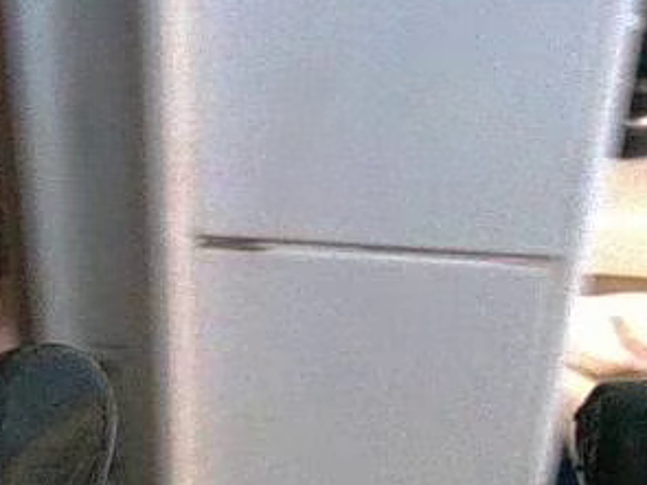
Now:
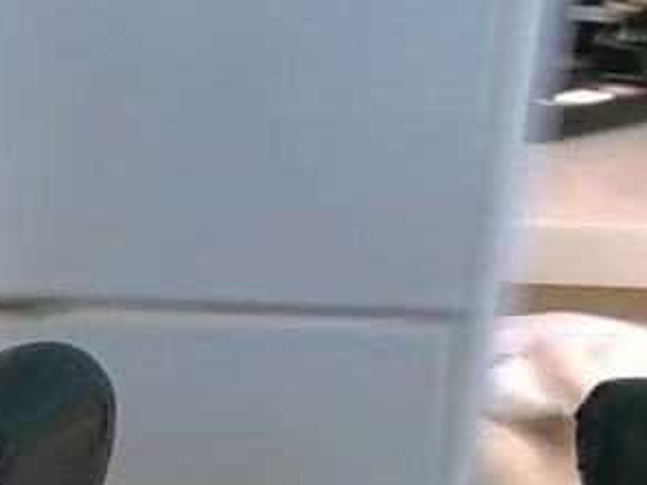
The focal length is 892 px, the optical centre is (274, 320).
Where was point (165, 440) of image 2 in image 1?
[335, 349]
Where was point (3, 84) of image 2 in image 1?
[250, 86]
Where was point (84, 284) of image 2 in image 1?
[289, 229]
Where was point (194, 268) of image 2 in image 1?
[368, 220]
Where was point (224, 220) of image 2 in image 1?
[393, 186]
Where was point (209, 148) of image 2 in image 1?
[387, 134]
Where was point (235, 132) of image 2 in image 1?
[406, 124]
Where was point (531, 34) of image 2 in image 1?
[618, 60]
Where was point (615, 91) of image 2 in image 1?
out of view
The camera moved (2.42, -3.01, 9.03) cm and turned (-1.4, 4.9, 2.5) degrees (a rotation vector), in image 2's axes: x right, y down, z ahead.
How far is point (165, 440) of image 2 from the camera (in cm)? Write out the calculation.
Same point in image 1: (335, 349)
Lens distortion: small
Without the rotation = (335, 349) rotated by (1.4, -4.9, -2.5) degrees = (259, 326)
Parallax in y = 326 - 440 = -114 px
Pixels from centre = 326 - 320 = 6 px
Depth = (focal length × move down - pixels from centre × move ahead) / parallax = (892 × (-3.01) - 6 × 9.03) / (-114) = (-2684.92 - 54.18) / (-114) = -2739.1 / (-114) = 24.0 cm
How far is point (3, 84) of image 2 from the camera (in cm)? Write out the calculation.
Same point in image 1: (250, 86)
Lens distortion: small
Without the rotation = (250, 86) rotated by (1.4, -4.9, -2.5) degrees = (162, 64)
Parallax in x = 162 - 3 = 159 px
Pixels from centre = 162 - 274 = -112 px
Depth = (focal length × move right - pixels from centre × move ahead) / parallax = (892 × 2.42 - (-112) × 9.03) / 159 = (2158.64 - (-1011.36)) / 159 = 3170 / 159 = 19.9 cm
